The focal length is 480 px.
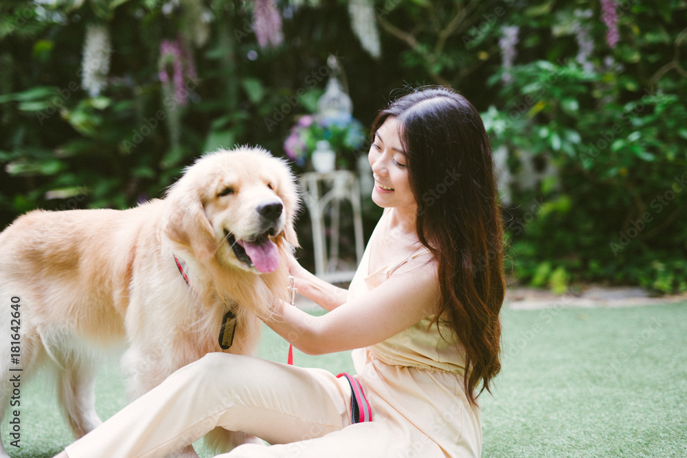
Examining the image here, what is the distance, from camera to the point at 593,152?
4.63 m

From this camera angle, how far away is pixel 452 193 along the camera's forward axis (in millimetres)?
1418

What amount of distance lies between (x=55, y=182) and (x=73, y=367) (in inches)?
152

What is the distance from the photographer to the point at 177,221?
1454mm

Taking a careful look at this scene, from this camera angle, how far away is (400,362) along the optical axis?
1502 millimetres

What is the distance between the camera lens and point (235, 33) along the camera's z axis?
19.5 ft

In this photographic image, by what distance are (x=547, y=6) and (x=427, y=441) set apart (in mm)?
5389

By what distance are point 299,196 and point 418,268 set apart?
0.58 meters

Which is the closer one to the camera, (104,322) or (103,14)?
(104,322)

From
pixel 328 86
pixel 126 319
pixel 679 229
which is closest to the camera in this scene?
pixel 126 319

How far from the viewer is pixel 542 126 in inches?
189

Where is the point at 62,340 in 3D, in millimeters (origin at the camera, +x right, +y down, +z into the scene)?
(-1113, 441, 1894)

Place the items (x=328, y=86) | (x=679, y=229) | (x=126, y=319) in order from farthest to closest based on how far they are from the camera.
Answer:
(x=328, y=86) > (x=679, y=229) > (x=126, y=319)

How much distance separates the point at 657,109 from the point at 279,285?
427cm

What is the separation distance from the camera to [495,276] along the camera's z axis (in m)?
1.52

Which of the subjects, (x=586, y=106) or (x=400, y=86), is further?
(x=400, y=86)

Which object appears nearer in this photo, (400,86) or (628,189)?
(628,189)

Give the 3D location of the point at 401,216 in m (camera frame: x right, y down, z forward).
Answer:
(0.20, -0.04, 1.63)

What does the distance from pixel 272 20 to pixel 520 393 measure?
4.88m

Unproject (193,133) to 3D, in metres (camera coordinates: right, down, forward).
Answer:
(-1.83, -1.17, 5.84)

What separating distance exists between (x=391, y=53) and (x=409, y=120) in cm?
588

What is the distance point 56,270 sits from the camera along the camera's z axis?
1.85m

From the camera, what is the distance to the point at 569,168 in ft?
17.7
